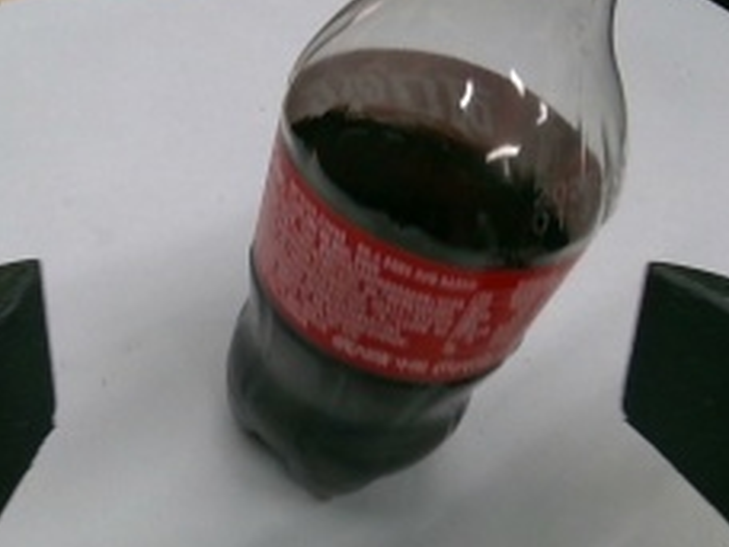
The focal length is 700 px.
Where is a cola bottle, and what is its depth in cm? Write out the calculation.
Pixel: (423, 251)
Endpoints: (274, 155), (599, 225)
Span in the image = sqrt((599 - 274)**2 + (225 - 155)**2) = 332 px
Physical span ~ 6.0 cm
Distance = focal length * physical span / span in the image = 700 * 6.0 / 332 = 12.7 cm
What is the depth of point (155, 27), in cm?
29.6
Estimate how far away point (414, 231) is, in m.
0.117
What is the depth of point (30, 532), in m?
0.159
